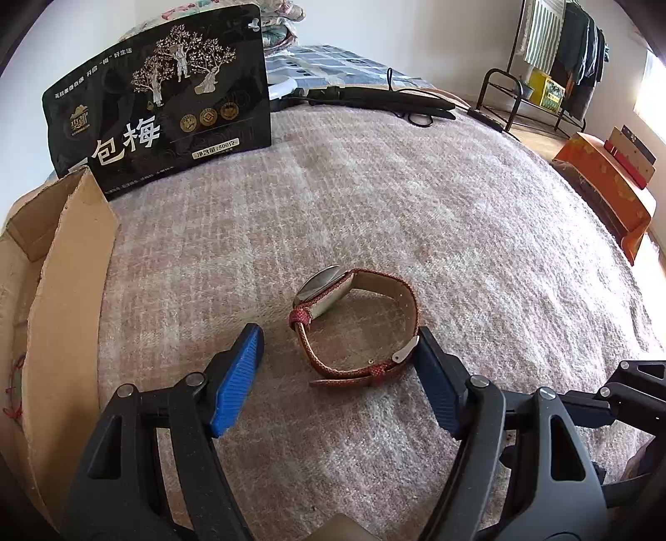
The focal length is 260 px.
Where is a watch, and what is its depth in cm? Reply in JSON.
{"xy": [331, 282], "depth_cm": 11.7}
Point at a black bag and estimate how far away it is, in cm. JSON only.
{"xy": [177, 96], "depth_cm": 15.9}
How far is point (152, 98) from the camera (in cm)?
14.8
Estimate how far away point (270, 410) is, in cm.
9.8
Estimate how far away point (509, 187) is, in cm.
21.3
